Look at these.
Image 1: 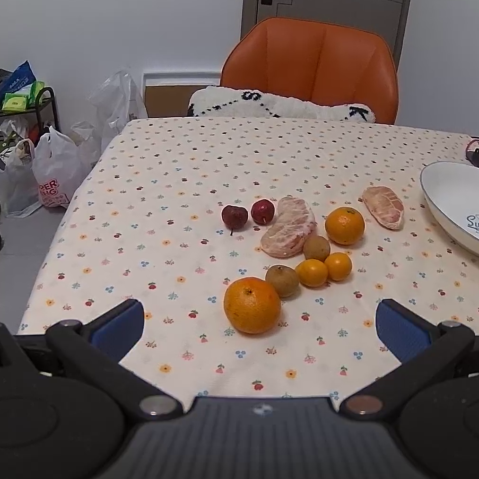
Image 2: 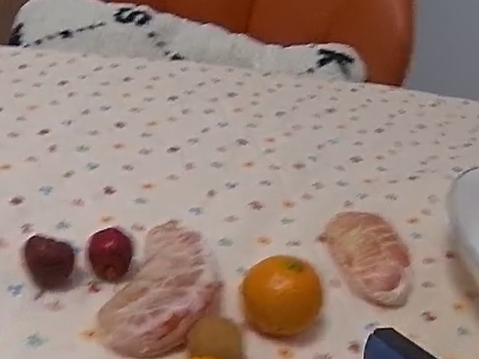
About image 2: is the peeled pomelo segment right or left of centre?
Left.
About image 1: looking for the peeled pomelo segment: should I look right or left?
Right.
